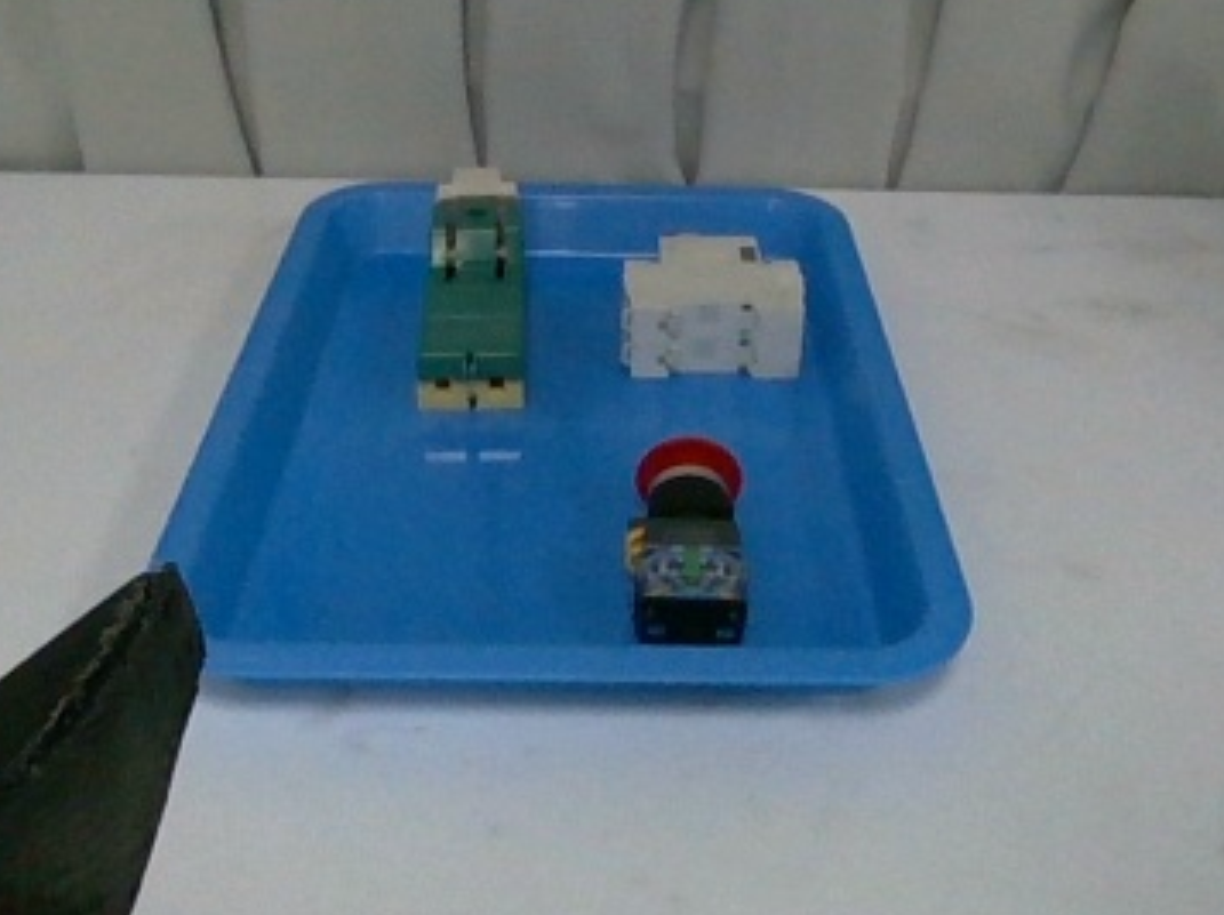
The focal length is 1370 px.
(1) Someone wants to drag the white breaker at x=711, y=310 to the blue tray at x=358, y=536. Do they drag it right or left in the picture?
Solution: left
(2) To reach the blue tray at x=358, y=536 in this image, which way should the white breaker go vertically?
Solution: down
(3) Is the white breaker too wide for a 200 millimetres grip? True or false?
Solution: false
